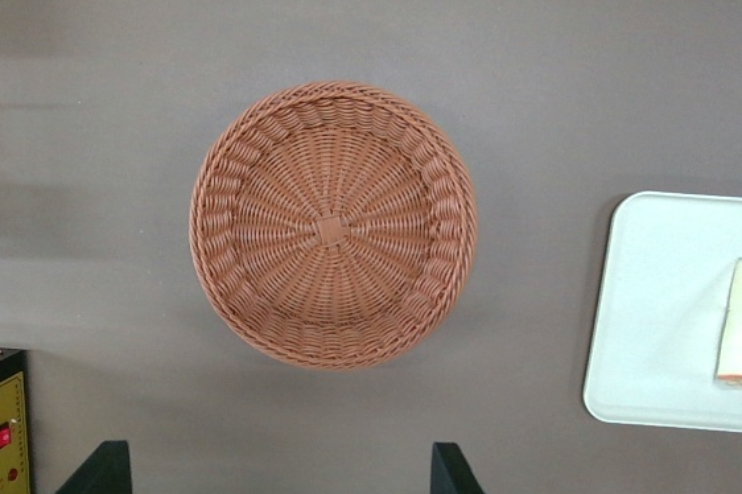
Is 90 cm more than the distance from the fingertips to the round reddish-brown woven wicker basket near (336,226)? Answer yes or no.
yes
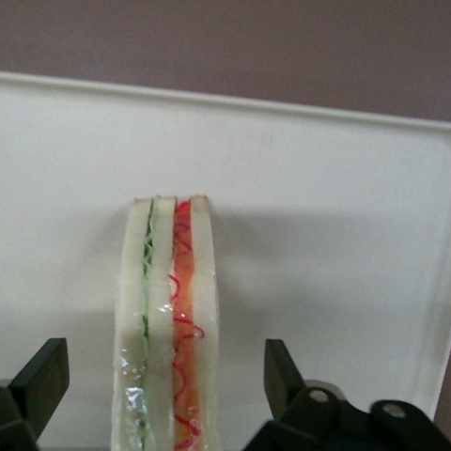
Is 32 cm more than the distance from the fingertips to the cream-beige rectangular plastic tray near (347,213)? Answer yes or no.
yes
